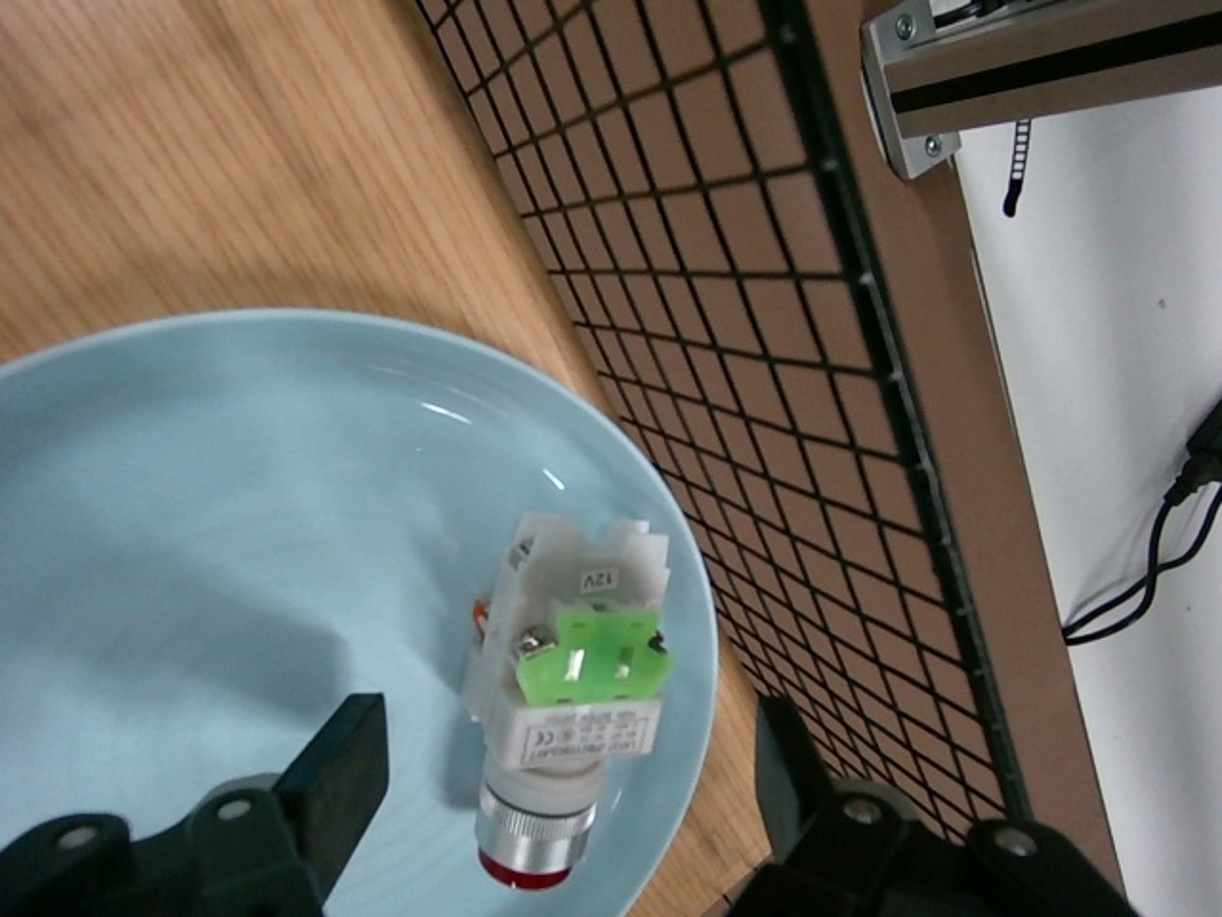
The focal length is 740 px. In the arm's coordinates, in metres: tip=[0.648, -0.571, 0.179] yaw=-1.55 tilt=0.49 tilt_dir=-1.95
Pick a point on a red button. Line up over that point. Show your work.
Red button: at (566, 713)
Where the gripper would land: (570, 746)
Offset right in the image ~ -0.003 m
Offset up in the image ~ 0.013 m
Image right, in the arm's axes = (cos(yaw), sin(yaw)) = (cos(-1.55), sin(-1.55)) = (0.021, -1.000)
Image up, in the arm's axes = (-sin(yaw), cos(yaw)) = (1.000, 0.021)
Move = offset right * image right + offset up * image up = -0.003 * (0.021, -1.000) + 0.013 * (1.000, 0.021) = (0.013, 0.003) m
Goal = tip + move = (0.648, -0.571) + (0.013, 0.003) = (0.661, -0.568) m
Length of the move = sqrt(0.013**2 + 0.003**2) = 0.013 m
Lined up to begin with (within 0.02 m)? 0.013 < 0.02, so yes
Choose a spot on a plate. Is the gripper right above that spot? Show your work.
Plate: at (210, 535)
Where the gripper would land: (570, 746)
Offset right in the image ~ -0.064 m
Offset up in the image ~ 0.053 m
Image right, in the arm's axes = (cos(yaw), sin(yaw)) = (cos(-1.55), sin(-1.55)) = (0.021, -1.000)
Image up, in the arm's axes = (-sin(yaw), cos(yaw)) = (1.000, 0.021)
Move = offset right * image right + offset up * image up = -0.064 * (0.021, -1.000) + 0.053 * (1.000, 0.021) = (0.052, 0.065) m
Goal = tip + move = (0.648, -0.571) + (0.052, 0.065) = (0.700, -0.506) m
Length of the move = sqrt(0.052**2 + 0.065**2) = 0.083 m
Lined up (within 0.02 m)? 0.083 >= 0.02, so no
